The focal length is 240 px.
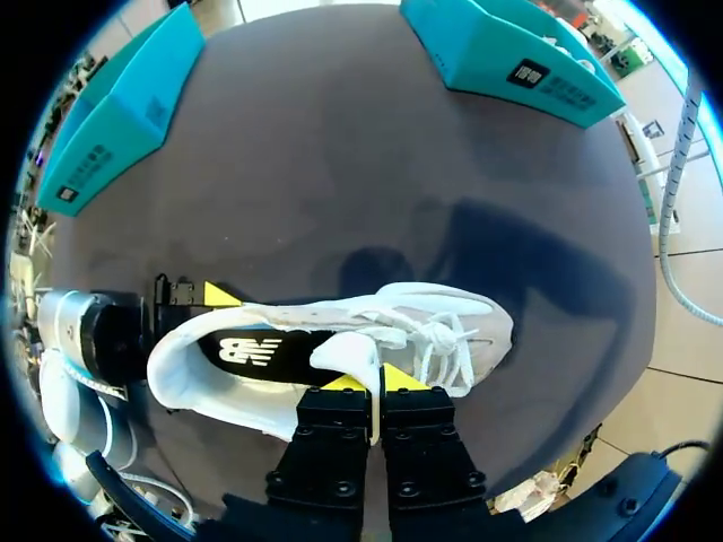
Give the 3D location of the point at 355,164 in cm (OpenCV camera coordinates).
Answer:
(-2.3, -11.6, 22.2)

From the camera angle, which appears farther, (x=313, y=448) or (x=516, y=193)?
(x=516, y=193)

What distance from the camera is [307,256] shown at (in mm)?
216

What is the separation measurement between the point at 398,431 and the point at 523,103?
0.44 meters

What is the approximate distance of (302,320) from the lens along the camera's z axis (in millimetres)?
129

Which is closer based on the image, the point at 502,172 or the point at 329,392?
the point at 329,392

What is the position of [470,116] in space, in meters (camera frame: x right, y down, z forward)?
(0.121, -0.210, 0.241)

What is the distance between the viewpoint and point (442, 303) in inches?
6.55

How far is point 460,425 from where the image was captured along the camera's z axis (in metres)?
0.23

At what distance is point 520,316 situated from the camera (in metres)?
0.24

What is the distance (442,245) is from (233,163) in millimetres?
245

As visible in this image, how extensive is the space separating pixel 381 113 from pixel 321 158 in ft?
0.30

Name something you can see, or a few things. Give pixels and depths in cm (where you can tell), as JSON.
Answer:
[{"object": "insole", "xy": [266, 352], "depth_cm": 16.9}, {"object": "laces", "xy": [446, 346]}, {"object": "white tongue", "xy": [349, 355], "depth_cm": 10.9}]

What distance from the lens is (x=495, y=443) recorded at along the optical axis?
0.768ft

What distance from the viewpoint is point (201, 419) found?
194mm

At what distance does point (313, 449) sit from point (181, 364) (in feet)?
0.46

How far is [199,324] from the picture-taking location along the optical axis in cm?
12.5

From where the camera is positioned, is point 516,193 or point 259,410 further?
point 516,193
